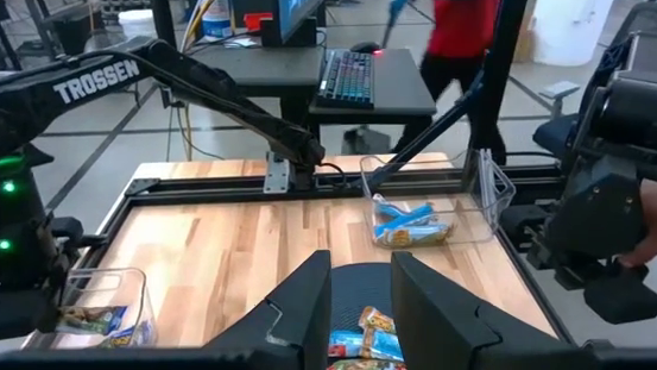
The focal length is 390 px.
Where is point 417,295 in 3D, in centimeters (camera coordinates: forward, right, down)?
(8.1, 1.9, 2.3)

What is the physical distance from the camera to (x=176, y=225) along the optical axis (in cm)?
75.2

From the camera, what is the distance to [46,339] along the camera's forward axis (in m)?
0.533

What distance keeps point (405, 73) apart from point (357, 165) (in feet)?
1.752

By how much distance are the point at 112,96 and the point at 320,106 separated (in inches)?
133.40

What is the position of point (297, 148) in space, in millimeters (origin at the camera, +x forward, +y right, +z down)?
(749, -60, -71)

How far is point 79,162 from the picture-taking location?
268.6cm

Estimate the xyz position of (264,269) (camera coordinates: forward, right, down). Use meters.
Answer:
(0.652, -0.110, 0.144)

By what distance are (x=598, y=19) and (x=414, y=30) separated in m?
1.769

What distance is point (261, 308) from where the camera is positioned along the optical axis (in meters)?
0.069

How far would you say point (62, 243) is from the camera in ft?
1.474

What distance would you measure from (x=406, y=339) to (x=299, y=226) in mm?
664

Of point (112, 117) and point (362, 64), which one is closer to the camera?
point (362, 64)

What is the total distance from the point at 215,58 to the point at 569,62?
13.089 ft

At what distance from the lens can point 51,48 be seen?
3691 mm

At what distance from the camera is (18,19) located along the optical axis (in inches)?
158.44

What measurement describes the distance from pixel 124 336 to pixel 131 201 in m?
0.354

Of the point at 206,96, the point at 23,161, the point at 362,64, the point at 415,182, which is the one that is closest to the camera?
the point at 23,161

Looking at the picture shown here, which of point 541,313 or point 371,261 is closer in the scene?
point 541,313

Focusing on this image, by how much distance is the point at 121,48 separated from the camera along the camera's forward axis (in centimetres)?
43.7

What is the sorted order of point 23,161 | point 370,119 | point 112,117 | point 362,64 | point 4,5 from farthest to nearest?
point 4,5 > point 112,117 > point 362,64 > point 370,119 > point 23,161

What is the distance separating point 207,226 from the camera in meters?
0.748
